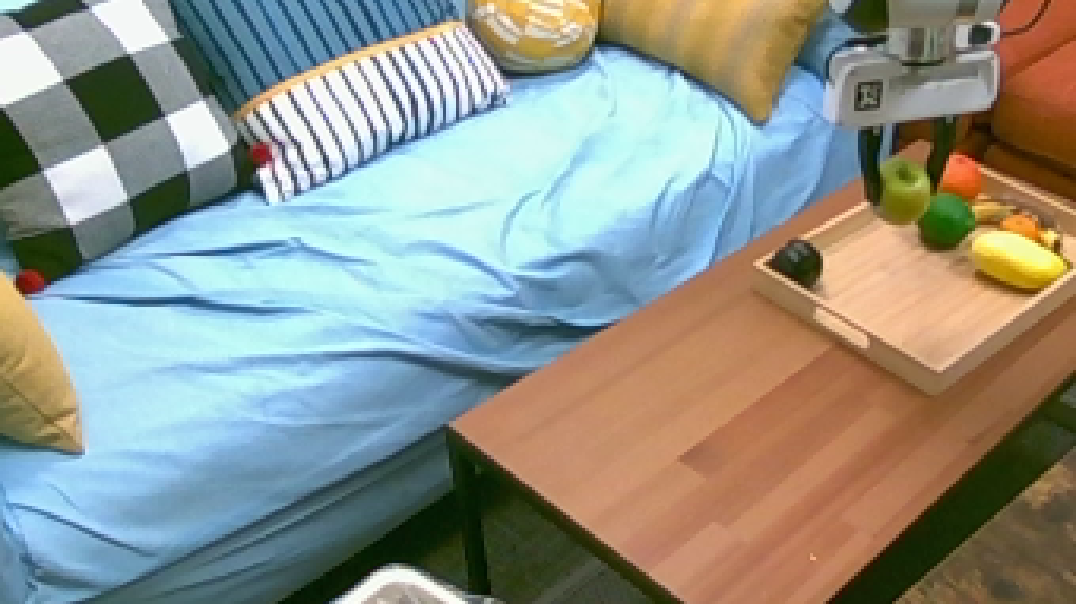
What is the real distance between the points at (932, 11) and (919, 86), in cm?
16.8
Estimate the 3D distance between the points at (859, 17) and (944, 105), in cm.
23.0
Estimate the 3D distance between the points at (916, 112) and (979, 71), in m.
0.08
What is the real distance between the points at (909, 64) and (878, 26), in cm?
14.7
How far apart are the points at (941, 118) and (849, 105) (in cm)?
12.3
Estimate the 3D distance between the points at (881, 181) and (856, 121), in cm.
8.8
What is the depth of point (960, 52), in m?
1.32
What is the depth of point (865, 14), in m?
1.16
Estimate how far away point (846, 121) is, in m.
1.32
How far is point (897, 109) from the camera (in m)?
1.34
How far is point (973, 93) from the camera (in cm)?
136.3
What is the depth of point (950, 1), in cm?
117.1
